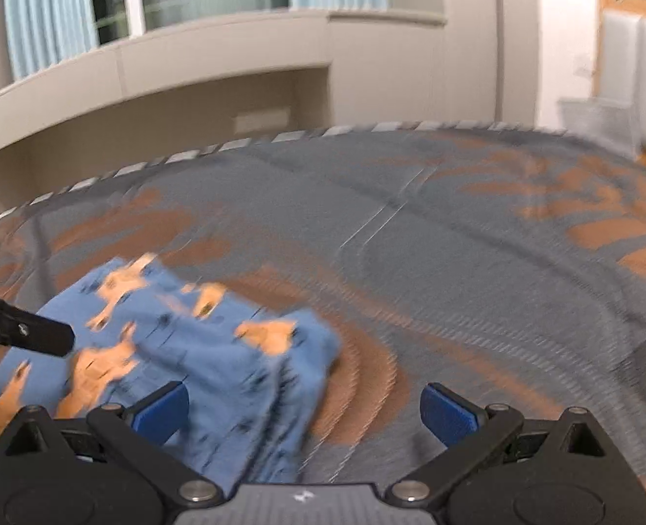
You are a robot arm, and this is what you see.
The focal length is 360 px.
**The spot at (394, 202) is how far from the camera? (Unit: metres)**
around 0.438 m

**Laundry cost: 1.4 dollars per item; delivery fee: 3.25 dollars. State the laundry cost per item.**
1.4 dollars per item

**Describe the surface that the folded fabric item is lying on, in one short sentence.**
It lies on a soft grey cover with brown patterns.

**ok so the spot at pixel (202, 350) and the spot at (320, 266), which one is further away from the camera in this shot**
the spot at (320, 266)

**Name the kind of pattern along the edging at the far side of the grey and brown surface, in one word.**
Striped

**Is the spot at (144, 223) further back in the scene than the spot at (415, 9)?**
no

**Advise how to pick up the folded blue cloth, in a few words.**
Grip all layers gently, keeping it folded.

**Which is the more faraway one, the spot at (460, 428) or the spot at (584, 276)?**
the spot at (584, 276)

